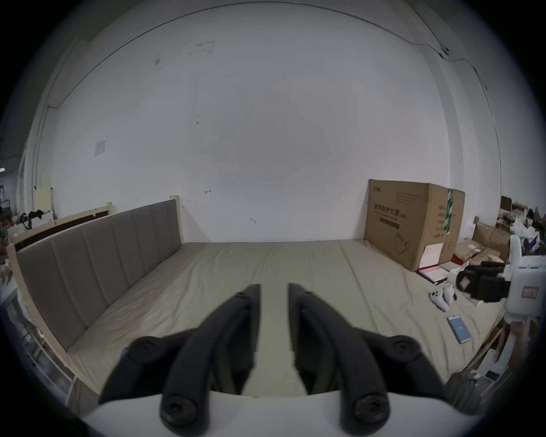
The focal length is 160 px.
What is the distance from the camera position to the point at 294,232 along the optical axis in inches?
47.88

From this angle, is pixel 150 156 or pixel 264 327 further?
pixel 150 156

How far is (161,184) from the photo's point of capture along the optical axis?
108.9cm

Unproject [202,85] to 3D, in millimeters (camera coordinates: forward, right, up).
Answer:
(921, -566, 1075)

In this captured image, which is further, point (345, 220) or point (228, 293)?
point (345, 220)

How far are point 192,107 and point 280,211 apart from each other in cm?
108.8

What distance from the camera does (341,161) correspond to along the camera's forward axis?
1.11 m

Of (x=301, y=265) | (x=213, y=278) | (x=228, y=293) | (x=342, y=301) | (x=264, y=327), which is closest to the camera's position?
(x=264, y=327)

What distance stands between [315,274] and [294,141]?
2.909ft

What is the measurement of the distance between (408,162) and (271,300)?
5.291 ft

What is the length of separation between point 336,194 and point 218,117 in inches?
42.03

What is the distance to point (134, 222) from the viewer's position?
2.064ft

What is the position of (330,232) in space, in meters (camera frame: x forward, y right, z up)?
(1.230, 0.456, -0.108)

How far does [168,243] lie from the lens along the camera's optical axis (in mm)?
941

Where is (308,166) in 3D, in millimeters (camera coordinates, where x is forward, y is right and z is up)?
(1115, 252, 379)

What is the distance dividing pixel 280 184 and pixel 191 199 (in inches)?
26.93

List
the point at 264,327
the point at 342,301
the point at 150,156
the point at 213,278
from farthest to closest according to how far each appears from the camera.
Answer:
the point at 150,156
the point at 213,278
the point at 342,301
the point at 264,327

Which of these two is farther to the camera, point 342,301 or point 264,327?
point 342,301

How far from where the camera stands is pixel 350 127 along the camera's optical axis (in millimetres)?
1041

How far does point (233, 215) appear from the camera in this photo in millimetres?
1171

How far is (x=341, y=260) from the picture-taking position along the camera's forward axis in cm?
87.3

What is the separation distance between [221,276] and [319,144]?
1.07m

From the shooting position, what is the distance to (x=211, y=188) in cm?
112.1
